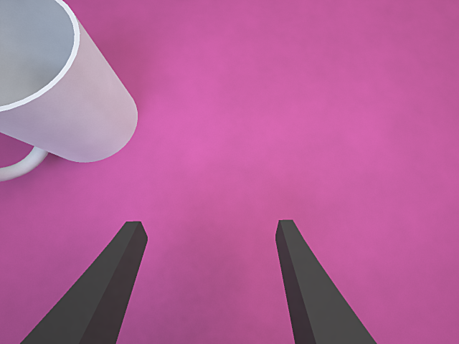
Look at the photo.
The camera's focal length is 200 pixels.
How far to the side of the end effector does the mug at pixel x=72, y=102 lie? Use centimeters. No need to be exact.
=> It comes to 9 cm left.
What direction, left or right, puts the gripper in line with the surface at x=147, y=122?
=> The surface at x=147, y=122? left.
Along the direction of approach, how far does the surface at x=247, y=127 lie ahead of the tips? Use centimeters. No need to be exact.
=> Estimated 13 cm.
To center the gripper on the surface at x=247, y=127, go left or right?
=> I'd say right.
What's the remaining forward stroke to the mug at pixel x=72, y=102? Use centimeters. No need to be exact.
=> I'd say 6 cm.
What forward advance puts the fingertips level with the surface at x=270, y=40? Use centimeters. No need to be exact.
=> 21 cm from the fingertips.
